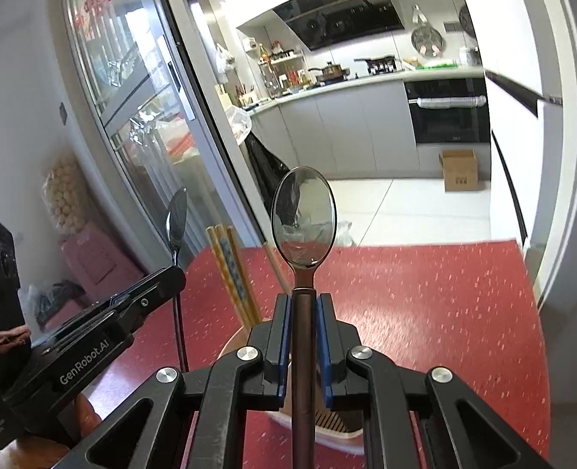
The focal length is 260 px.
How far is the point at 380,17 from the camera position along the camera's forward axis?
1457 mm

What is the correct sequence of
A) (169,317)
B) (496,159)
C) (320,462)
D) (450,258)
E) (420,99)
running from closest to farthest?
(320,462), (450,258), (169,317), (496,159), (420,99)

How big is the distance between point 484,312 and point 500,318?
2.8cm

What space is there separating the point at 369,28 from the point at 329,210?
226.7 cm

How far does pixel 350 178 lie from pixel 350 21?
1.375m

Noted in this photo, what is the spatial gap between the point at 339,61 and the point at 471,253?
2.141 metres

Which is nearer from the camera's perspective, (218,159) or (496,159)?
(218,159)

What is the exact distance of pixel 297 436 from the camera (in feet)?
0.261

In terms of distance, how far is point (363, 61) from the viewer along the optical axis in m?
1.648

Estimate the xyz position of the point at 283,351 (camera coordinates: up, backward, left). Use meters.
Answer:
(-0.039, -0.081, 0.002)

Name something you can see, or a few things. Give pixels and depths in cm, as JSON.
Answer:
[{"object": "holder", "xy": [331, 436], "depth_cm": 14.1}]

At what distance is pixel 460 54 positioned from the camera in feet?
4.190

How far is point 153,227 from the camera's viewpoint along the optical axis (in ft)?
3.511

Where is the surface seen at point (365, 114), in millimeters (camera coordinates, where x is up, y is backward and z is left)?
(836, -1650, -526)

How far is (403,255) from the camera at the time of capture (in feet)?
1.443

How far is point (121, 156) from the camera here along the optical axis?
0.892 meters

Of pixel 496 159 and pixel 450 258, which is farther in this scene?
pixel 496 159

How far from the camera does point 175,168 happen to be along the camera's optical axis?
0.762 m
